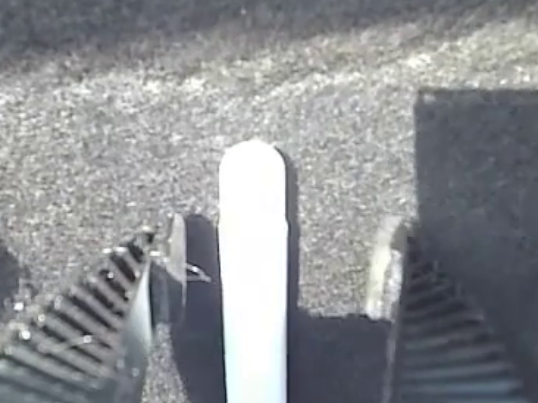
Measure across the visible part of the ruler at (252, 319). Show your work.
Real size ≈ 1.3 cm
Edges: (222, 321), (286, 317)
Apparent size = √((286 − 222)² + (321 − 317)²) = 64 px
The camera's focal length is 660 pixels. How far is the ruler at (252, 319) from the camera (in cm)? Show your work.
Depth = focal length × real size / apparent size = 660 × 1.3 / 64 = 13.4 cm
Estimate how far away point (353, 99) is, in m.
0.124
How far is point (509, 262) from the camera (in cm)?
13.4
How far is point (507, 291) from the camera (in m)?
0.136
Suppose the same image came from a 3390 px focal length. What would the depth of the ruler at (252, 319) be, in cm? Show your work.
Depth = focal length × real size / apparent size = 3390 × 1.3 / 64 = 68.9 cm
